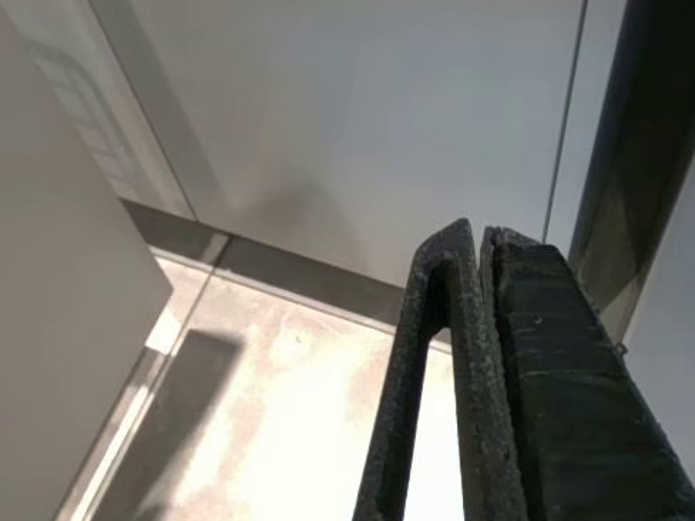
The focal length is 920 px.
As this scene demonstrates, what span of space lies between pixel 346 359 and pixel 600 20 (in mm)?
492

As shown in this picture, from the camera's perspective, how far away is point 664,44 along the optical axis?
45.1 centimetres

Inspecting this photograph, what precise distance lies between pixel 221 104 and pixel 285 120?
0.049m

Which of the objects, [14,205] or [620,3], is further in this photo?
[14,205]

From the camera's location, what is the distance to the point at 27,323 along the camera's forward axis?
645mm

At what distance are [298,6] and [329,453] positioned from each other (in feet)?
1.468

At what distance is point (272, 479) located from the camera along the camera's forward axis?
83.2 cm

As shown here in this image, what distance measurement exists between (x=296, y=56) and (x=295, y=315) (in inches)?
15.01

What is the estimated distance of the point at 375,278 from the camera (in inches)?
32.73

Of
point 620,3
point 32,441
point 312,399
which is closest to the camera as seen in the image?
point 620,3

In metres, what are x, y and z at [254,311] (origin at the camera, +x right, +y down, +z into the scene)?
(-0.091, 0.051, 0.912)

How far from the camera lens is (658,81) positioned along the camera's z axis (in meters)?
0.472

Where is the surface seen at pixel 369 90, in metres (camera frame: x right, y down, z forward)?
(0.014, -0.104, 0.570)

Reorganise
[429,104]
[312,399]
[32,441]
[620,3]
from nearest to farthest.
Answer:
[620,3], [429,104], [32,441], [312,399]

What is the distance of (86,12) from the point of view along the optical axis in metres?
0.616

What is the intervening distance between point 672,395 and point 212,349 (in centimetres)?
45.5

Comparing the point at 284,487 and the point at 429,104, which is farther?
the point at 284,487

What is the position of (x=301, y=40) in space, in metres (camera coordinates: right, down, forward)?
(-0.027, -0.131, 0.554)

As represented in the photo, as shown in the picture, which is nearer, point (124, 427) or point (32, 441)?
point (32, 441)

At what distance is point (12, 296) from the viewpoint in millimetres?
617

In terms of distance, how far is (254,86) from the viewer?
61.7 centimetres

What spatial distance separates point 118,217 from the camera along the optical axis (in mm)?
725

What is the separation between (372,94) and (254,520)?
42.5 centimetres
